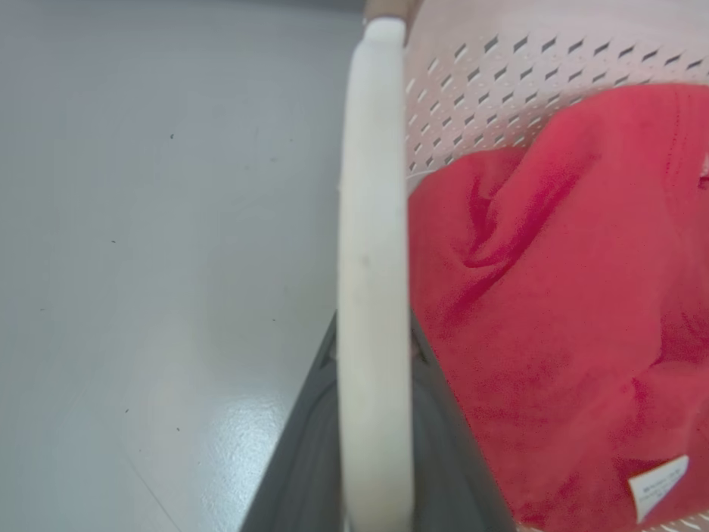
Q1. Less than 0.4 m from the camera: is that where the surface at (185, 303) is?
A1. Yes

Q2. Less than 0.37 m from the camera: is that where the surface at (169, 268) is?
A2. Yes

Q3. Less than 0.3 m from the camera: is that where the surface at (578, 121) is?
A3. Yes

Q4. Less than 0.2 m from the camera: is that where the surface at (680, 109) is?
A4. Yes

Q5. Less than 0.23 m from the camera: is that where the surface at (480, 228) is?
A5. Yes

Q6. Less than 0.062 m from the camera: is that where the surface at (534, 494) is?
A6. No

